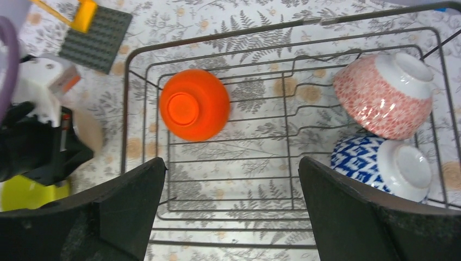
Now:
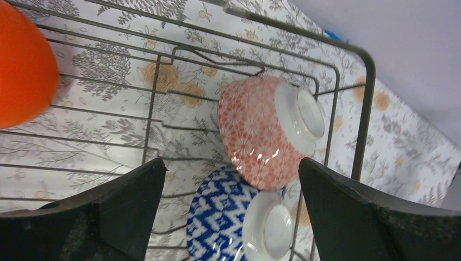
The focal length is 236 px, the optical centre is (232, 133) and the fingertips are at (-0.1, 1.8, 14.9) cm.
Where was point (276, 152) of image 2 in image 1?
[388, 101]
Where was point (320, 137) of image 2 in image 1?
[430, 81]
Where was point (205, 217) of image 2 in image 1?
[344, 164]
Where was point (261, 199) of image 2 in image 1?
[388, 144]
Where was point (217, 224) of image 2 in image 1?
[355, 165]
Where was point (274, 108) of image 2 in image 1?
[377, 71]
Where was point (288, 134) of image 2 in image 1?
[395, 85]
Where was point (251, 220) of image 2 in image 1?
[384, 159]
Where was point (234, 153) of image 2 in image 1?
[354, 112]
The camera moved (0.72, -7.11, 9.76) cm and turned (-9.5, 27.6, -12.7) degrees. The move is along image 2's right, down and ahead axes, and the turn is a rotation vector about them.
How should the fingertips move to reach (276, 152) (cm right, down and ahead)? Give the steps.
In image 1: (388, 101)
Lens distortion: small
With the camera's turn undone = (388, 101) rotated by (9.5, -27.6, 12.7) degrees = (265, 87)
Parallax in y = 87 - 152 = -65 px
Pixels from centre = 87 - 133 = -46 px
Depth = (focal length × move down - pixels from centre × move ahead) / parallax = (236 × (-7.11) - (-46) × 9.76) / (-65) = (-1677.96 - (-448.96)) / (-65) = -1229 / (-65) = 18.9 cm
Right of the camera = (x - centre x) × depth / focal length = (276 - 232) × 18.9 / 236 = 3.5 cm
Down from the camera = (y - centre y) × depth / focal length = (152 - 133) × 18.9 / 236 = 1.5 cm
From the fingertips = (right, down, depth) - fingertips = (3.5, 1.5, 18.9) - (-0.1, 1.8, 14.9) = (3.6, -0.3, 4.0) cm
Between the fingers? no
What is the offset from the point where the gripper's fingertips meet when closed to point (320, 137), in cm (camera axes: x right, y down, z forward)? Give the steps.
In image 1: (430, 81)
Lens distortion: small
With the camera's turn undone = (430, 81) rotated by (9.5, -27.6, 12.7) degrees = (296, 81)
Parallax in y = 81 - 137 = -56 px
Pixels from centre = 81 - 133 = -52 px
Depth = (focal length × move down - pixels from centre × move ahead) / parallax = (236 × (-7.11) - (-52) × 9.76) / (-56) = (-1677.96 - (-507.52)) / (-56) = -1170.44 / (-56) = 20.9 cm
Right of the camera = (x - centre x) × depth / focal length = (320 - 232) × 20.9 / 236 = 7.8 cm
Down from the camera = (y - centre y) × depth / focal length = (137 - 133) × 20.9 / 236 = 0.4 cm
From the fingertips = (right, down, depth) - fingertips = (7.8, 0.4, 20.9) - (-0.1, 1.8, 14.9) = (7.9, -1.4, 6.0) cm
Between the fingers? no
